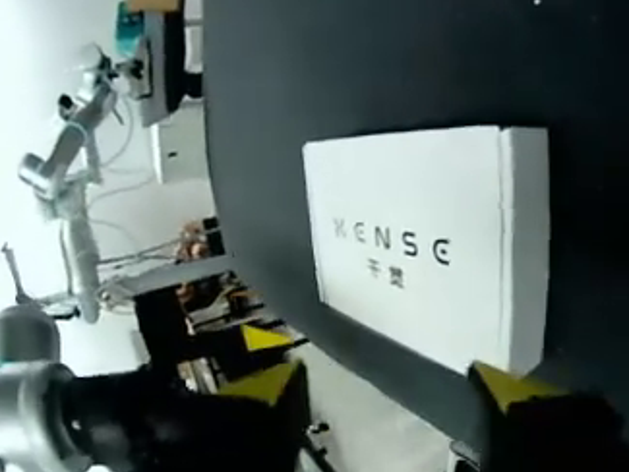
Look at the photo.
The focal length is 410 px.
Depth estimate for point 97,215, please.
116.2 inches
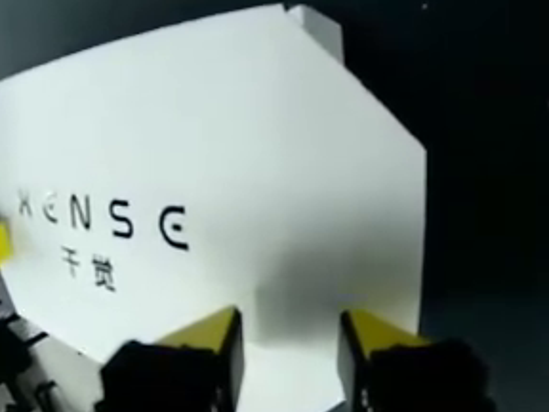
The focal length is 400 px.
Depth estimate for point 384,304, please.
4.4 inches
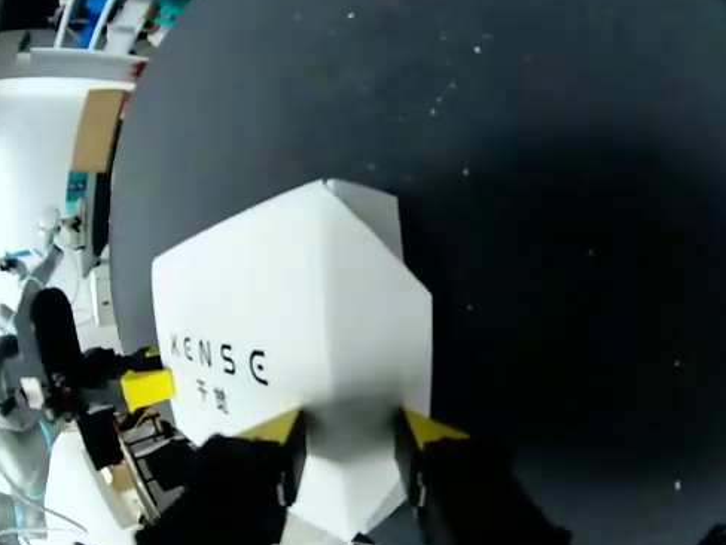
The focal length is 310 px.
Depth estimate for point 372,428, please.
4.1 inches
